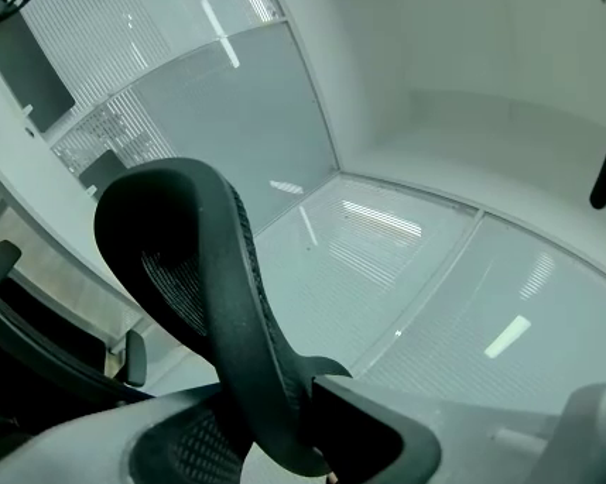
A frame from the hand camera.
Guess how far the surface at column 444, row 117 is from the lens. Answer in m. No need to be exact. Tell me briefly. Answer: It's 2.1 m away.
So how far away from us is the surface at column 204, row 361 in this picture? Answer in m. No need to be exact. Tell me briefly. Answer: Roughly 1.0 m.
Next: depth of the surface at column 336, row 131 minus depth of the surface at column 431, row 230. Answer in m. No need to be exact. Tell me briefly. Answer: Roughly 0.6 m.
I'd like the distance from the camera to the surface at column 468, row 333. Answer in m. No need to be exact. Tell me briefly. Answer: 0.7 m.
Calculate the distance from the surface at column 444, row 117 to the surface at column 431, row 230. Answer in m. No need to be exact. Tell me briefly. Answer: approx 1.8 m
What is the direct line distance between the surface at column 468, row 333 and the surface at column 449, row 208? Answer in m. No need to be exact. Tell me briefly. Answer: 0.8 m or so.
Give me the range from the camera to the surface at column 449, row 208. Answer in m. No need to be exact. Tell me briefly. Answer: About 1.3 m.
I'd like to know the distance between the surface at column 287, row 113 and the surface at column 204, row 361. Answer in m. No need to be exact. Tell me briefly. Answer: I get 1.7 m.
